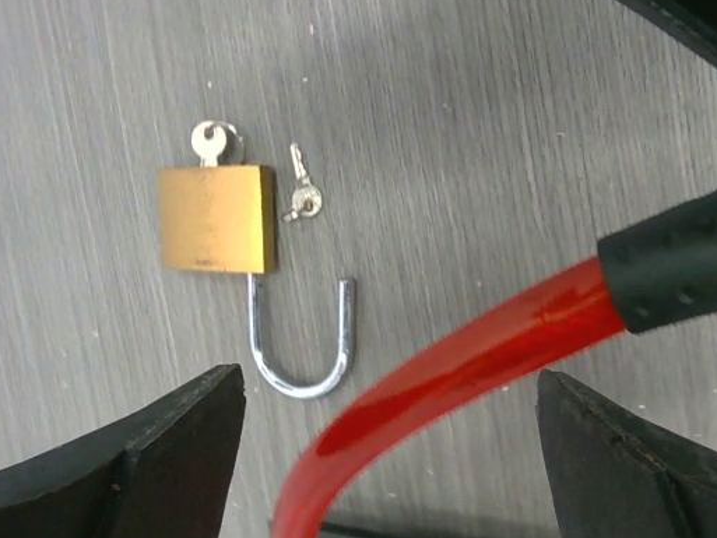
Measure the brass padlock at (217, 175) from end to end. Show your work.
Actual span ≈ 7.2 cm
Edge pixels: (217, 122), (217, 270)
Apparent span = 270 - 122 = 148 px
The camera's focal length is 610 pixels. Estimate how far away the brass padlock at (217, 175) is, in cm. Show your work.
Distance = focal length × actual span / apparent span = 610 × 7.2 / 148 = 29.7 cm
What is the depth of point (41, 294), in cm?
38.1
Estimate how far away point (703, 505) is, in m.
0.069
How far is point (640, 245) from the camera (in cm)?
8.7
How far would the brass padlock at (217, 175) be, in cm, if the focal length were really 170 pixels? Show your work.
Distance = focal length × actual span / apparent span = 170 × 7.2 / 148 = 8.3 cm
